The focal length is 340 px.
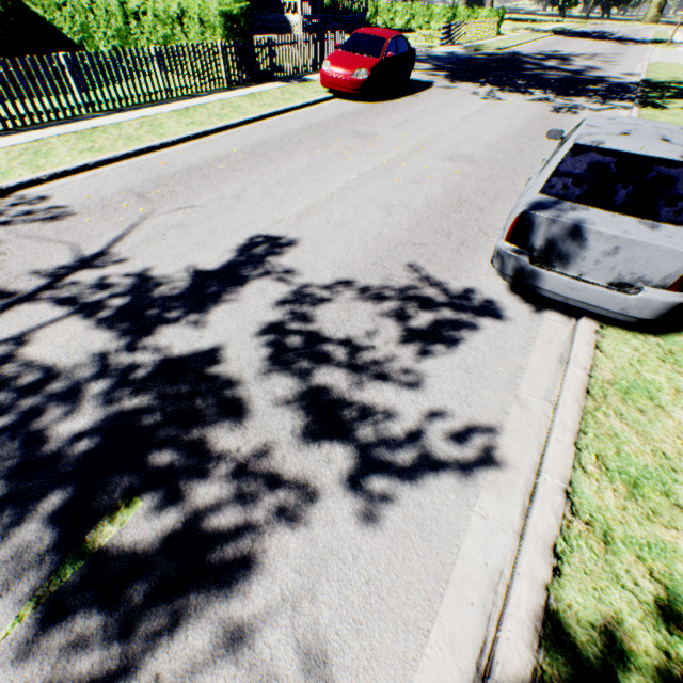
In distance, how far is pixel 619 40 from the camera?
35.5m

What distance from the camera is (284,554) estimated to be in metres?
2.29

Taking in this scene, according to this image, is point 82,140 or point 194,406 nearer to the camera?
point 194,406

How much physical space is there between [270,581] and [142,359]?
2.39 meters

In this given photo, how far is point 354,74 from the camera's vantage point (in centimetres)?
1102

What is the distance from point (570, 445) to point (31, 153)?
33.8ft

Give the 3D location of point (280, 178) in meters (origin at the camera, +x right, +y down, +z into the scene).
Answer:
(-1.21, -3.21, 6.73)

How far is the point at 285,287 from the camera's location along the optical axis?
14.1 feet

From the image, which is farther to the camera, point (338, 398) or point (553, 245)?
point (553, 245)

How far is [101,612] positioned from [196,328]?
2456 millimetres

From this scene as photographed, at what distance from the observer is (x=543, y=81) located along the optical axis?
15773mm

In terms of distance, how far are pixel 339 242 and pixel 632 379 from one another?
12.6 ft

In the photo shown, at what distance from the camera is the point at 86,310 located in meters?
3.88

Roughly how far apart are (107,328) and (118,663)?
294 centimetres

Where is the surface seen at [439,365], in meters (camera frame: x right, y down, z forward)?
(1.00, 0.25, 3.51)

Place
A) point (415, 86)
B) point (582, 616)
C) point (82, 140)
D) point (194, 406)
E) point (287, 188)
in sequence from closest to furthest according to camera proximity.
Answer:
point (582, 616) → point (194, 406) → point (287, 188) → point (82, 140) → point (415, 86)

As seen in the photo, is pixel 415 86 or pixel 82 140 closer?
pixel 82 140

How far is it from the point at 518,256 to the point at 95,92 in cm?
1158

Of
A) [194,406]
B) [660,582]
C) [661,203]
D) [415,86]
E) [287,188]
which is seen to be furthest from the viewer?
[415,86]

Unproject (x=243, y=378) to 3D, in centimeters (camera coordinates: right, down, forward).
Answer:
(-94, 36, 330)

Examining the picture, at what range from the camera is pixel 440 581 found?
2227 mm

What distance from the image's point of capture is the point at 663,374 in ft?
11.1

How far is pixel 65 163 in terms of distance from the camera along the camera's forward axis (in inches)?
260
